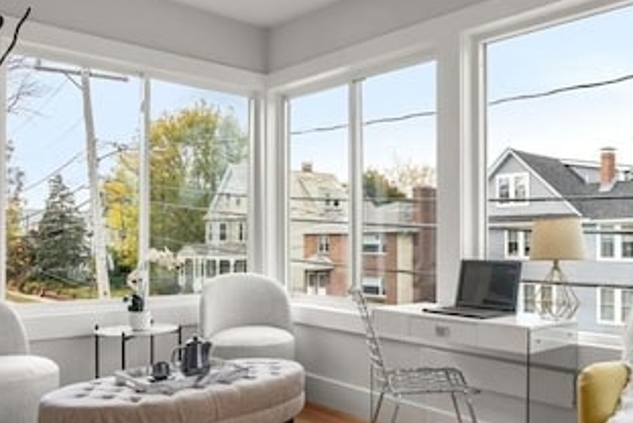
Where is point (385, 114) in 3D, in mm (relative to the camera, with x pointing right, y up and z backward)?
(466, 625, -4281)

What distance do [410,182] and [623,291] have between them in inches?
62.0

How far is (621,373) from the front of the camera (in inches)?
84.9

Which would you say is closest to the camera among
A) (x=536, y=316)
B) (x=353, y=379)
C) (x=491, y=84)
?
(x=536, y=316)

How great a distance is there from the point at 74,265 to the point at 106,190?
20.5 inches

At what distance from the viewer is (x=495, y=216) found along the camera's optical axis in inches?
137

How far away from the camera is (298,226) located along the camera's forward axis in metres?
4.99

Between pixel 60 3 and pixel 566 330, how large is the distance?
11.4 feet

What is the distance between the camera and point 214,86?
4.92 m

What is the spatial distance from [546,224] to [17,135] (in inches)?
122

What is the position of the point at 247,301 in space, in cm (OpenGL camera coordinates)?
(-45, -61, -441)

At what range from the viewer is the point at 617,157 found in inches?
115

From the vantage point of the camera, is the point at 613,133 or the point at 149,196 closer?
the point at 613,133

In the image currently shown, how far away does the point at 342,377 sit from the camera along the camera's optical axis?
4245mm

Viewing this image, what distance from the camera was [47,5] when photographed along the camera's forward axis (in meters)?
4.16

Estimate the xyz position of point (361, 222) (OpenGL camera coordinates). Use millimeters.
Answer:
(320, -83, -4478)

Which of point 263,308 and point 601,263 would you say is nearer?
point 601,263

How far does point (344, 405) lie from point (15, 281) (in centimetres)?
212

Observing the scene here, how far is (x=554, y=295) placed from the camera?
304 cm

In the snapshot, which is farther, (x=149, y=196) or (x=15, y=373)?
(x=149, y=196)

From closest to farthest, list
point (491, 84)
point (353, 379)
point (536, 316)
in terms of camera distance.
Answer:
1. point (536, 316)
2. point (491, 84)
3. point (353, 379)

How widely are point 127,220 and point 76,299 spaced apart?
23.4 inches

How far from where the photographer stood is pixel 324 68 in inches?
178
